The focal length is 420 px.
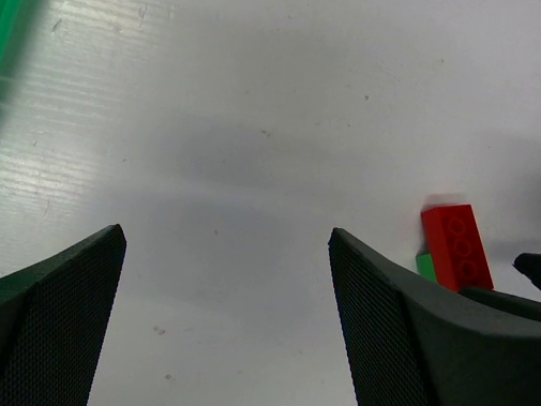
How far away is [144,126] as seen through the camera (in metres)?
0.259

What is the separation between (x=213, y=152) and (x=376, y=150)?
120mm

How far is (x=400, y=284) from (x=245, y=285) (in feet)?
0.727

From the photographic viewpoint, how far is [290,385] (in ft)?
1.138

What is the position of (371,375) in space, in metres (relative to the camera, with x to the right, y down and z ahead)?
(0.025, 0.043, 0.109)

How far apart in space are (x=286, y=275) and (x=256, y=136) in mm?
108

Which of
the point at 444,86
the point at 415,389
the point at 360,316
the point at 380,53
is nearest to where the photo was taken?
the point at 415,389

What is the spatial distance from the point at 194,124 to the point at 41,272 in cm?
18.6

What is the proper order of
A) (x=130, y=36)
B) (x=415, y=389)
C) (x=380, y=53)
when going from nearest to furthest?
(x=415, y=389) → (x=130, y=36) → (x=380, y=53)

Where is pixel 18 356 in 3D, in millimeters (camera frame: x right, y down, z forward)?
(-48, 29, 77)

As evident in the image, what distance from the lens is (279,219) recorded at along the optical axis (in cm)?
30.3

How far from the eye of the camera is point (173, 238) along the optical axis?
285 mm

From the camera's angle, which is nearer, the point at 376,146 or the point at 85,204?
the point at 85,204

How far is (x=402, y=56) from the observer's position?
11.61 inches

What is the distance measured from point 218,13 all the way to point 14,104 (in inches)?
5.28

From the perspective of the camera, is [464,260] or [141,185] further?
[464,260]

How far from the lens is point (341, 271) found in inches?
5.38

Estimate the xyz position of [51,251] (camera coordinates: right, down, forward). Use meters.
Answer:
(-0.142, 0.031, 0.264)

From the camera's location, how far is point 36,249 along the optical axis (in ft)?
0.856

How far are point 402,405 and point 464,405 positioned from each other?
0.92 inches

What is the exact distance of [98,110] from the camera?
249mm

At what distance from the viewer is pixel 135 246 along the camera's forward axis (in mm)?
279

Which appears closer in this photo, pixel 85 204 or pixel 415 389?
pixel 415 389
